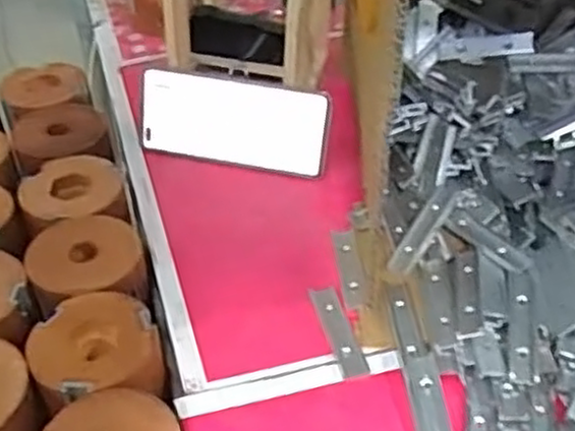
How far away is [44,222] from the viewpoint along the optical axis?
545 millimetres

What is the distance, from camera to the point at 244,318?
1.669 ft

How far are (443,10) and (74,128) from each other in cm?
34.5

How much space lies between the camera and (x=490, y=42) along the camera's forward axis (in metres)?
0.633

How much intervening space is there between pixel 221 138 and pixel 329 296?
18.8 centimetres

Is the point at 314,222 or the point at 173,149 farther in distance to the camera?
the point at 173,149

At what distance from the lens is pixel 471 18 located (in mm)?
654

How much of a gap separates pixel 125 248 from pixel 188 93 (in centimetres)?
16.5

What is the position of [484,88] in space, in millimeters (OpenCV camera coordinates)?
(161, -103, 591)

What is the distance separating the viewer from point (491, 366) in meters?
0.461

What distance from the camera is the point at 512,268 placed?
508 mm

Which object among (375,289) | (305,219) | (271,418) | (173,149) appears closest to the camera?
(271,418)

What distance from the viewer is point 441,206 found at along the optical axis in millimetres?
546

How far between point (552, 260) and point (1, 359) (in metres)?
0.368

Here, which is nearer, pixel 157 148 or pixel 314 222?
pixel 314 222

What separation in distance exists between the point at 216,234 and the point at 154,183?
0.325 feet

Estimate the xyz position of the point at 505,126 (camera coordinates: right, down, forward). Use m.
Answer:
(0.181, -0.074, 0.603)

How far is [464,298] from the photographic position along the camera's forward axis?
19.58 inches

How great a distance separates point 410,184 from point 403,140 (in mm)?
51

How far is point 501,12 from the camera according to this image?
65.3 cm

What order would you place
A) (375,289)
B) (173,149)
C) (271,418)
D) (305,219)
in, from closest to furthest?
(271,418) < (375,289) < (305,219) < (173,149)

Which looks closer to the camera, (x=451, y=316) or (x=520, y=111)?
(x=451, y=316)

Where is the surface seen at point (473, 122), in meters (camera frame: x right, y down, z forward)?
(0.150, -0.075, 0.586)
